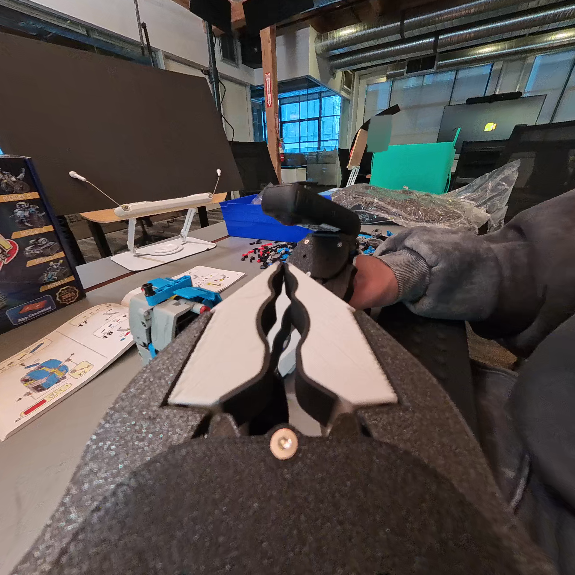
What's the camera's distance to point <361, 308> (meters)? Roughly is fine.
0.26 m

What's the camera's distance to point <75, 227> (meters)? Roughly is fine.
2.91 m

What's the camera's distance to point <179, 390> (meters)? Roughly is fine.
0.07 m

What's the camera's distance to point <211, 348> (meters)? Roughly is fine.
0.08 m

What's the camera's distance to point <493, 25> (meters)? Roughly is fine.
3.92 m

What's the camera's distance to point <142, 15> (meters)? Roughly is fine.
3.32 m

